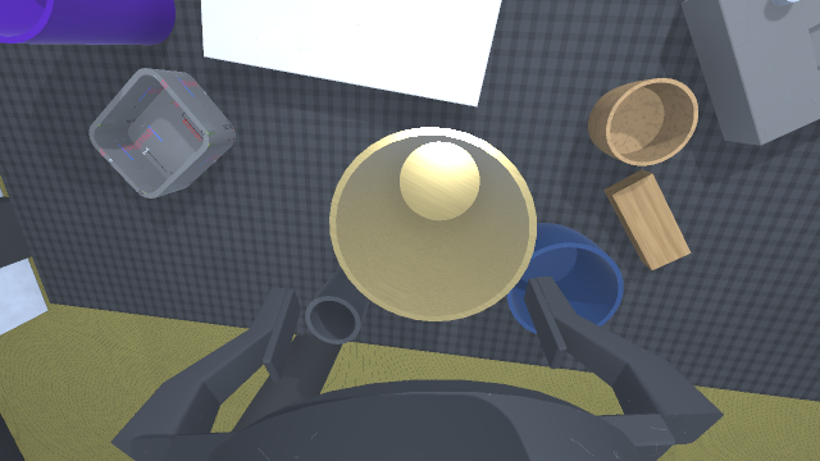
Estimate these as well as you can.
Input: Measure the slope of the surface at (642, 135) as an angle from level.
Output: 0°
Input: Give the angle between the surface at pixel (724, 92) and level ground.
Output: 90°
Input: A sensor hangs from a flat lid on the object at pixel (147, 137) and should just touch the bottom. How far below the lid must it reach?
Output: 3 centimeters
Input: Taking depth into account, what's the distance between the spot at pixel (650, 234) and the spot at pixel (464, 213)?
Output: 13 centimeters
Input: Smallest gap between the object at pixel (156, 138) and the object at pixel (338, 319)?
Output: 12 centimeters
